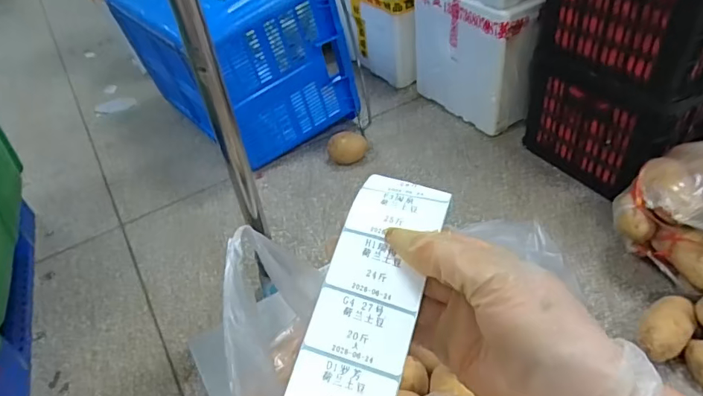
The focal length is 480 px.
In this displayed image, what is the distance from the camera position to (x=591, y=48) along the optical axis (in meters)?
0.991

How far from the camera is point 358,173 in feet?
4.063

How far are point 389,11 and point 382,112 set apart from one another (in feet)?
0.987

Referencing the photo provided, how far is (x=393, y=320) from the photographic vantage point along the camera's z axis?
0.241 meters

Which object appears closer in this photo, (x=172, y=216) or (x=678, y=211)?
(x=678, y=211)

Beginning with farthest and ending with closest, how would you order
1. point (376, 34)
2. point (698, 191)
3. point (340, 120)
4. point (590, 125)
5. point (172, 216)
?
point (376, 34) > point (340, 120) > point (172, 216) > point (590, 125) > point (698, 191)

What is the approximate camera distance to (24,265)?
111.0cm

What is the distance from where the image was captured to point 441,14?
4.107 feet

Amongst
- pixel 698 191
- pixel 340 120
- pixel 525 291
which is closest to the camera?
pixel 525 291

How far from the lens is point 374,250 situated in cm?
25.3

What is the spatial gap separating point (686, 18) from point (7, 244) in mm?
1263

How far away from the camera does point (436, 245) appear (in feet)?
0.772

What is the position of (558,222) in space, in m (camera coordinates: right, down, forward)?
(0.463, 0.056, 1.067)

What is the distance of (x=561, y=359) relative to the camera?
195mm

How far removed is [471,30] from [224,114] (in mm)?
751

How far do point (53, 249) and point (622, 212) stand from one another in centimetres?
125.2

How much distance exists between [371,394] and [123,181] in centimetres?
127.2

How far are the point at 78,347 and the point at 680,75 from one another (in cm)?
125.4

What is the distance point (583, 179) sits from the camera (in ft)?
3.717

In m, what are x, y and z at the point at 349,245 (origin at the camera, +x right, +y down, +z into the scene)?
(-0.001, 0.025, 0.254)

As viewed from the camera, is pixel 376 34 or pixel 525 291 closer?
pixel 525 291

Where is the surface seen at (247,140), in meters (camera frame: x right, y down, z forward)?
(-0.270, -0.150, 1.241)

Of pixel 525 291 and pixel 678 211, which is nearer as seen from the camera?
pixel 525 291
